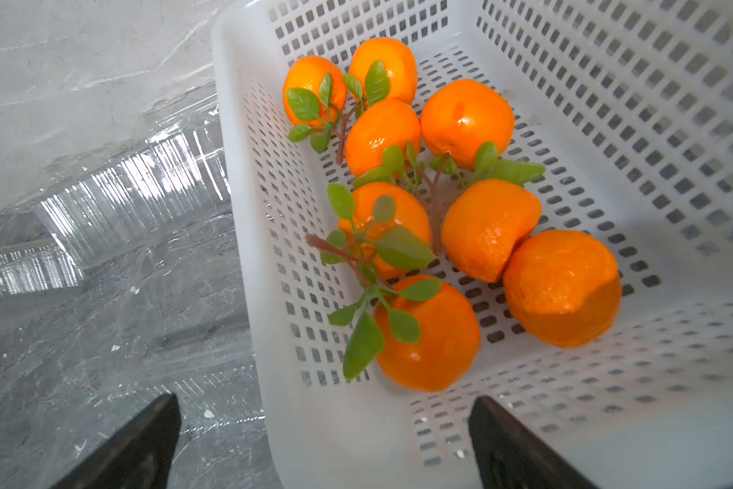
[INFO] the white basket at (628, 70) sideways distance from gripper: Right: 181 millimeters
[INFO] required lateral move for the orange at (560, 280): Right
[INFO] Up or down in image to aim the jaws at the white basket: Up
